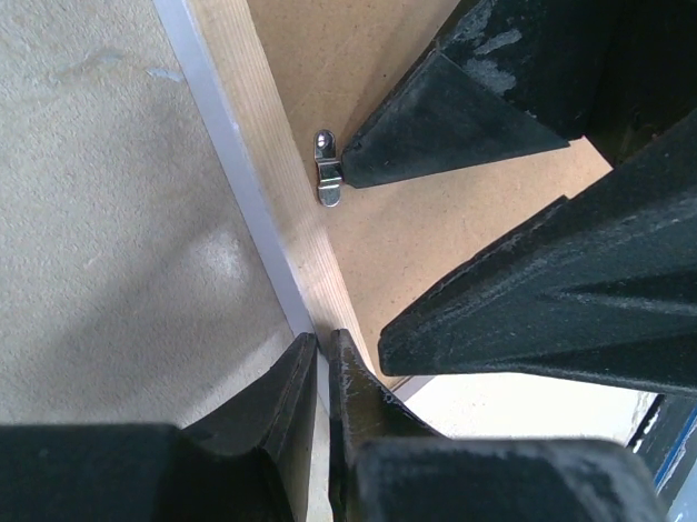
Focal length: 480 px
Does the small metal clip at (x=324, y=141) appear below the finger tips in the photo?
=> No
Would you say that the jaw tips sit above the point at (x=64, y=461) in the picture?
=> Yes
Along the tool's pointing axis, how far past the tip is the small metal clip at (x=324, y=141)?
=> Roughly 4.1 cm
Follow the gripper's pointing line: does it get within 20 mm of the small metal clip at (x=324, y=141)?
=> No
